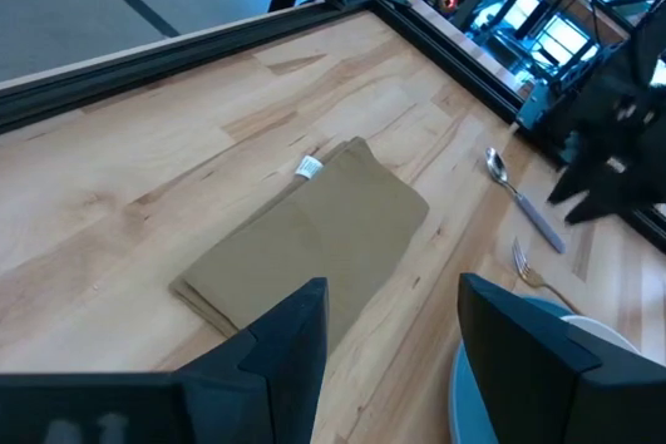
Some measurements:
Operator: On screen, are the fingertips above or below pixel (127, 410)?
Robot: Above
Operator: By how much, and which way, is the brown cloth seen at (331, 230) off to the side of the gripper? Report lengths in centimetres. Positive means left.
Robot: 3.0
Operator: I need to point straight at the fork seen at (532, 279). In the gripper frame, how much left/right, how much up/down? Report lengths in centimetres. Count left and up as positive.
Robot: [-19.2, -16.2]
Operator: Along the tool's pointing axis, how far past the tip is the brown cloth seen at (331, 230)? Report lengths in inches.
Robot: 9.2
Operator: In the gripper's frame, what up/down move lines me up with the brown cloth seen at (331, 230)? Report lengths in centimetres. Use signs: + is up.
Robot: -7.1
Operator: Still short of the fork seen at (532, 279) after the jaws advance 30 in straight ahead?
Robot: Nope
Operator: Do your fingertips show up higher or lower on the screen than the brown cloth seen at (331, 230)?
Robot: Lower
